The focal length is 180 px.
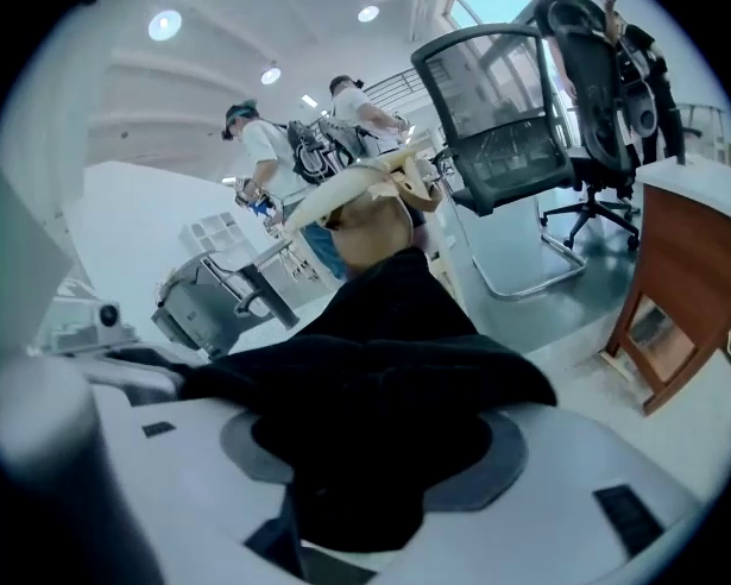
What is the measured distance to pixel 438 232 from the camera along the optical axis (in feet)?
1.35

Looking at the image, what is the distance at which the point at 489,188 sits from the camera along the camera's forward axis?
50.4 cm

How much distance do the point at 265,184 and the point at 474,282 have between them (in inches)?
48.34

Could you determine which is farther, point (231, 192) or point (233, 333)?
point (231, 192)

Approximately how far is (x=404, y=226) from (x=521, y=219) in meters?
1.28

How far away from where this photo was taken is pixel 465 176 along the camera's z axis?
1.756ft

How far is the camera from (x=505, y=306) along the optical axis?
65.5 cm

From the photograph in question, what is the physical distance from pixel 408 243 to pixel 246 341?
630mm

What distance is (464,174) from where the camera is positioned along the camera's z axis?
534mm

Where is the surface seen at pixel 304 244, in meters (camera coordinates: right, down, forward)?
(-0.175, -0.139, 0.492)

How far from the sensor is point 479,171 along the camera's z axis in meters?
0.50

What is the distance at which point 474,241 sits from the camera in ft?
3.83

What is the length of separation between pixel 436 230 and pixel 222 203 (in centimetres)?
415.4

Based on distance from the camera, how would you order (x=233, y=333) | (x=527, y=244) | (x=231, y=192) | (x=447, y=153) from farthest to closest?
(x=231, y=192) → (x=233, y=333) → (x=527, y=244) → (x=447, y=153)

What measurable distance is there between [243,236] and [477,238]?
367.1 cm

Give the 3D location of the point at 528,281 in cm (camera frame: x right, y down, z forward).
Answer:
(77.1, -5.2, 67.2)

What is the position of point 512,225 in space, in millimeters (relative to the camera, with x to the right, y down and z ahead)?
(1105, -503, 1068)

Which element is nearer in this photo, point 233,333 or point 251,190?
point 251,190

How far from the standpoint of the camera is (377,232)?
50.0cm

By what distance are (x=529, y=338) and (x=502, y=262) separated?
1.754 ft

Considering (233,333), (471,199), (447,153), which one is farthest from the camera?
(233,333)

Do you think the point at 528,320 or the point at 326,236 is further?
the point at 326,236

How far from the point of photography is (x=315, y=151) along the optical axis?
75.2cm
